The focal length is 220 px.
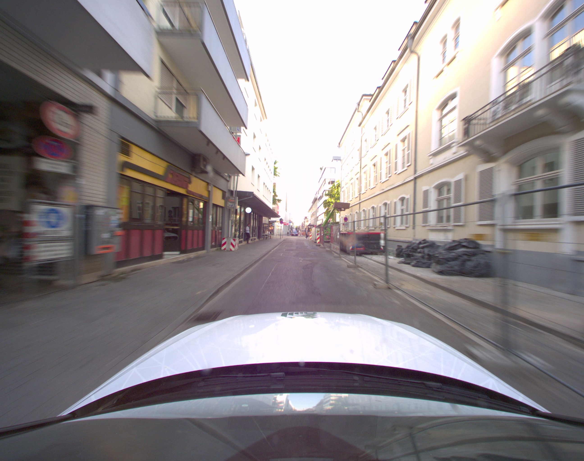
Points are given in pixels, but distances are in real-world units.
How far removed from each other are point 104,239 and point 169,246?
4.21 metres

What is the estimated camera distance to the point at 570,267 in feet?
18.3

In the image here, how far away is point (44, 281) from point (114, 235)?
1.59m

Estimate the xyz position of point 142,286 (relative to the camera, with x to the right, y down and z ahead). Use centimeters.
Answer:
(-364, 134, 516)

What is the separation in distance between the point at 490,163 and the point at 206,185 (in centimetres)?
1204

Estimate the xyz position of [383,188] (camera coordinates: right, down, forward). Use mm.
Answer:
(7201, -3270, 17949)

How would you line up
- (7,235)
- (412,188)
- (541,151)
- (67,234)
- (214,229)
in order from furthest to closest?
(412,188) → (214,229) → (541,151) → (7,235) → (67,234)

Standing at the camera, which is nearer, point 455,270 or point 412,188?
point 455,270

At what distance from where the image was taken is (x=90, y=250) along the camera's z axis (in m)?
4.69

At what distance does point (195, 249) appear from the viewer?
10285 millimetres

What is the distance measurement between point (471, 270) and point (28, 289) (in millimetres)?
11863

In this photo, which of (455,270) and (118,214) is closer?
(118,214)

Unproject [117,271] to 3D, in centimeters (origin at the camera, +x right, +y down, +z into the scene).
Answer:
(-467, 109, 573)

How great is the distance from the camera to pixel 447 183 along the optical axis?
1061 cm

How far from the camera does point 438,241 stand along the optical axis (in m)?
10.8

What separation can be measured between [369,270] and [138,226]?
8.10m

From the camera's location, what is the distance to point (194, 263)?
8.33 metres

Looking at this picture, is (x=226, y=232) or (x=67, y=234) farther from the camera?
(x=226, y=232)

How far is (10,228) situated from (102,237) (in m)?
2.16

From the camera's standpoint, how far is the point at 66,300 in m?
3.99

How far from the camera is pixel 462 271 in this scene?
783 cm

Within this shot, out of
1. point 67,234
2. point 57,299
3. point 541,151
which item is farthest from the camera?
point 541,151

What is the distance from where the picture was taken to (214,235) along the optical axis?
12.7m
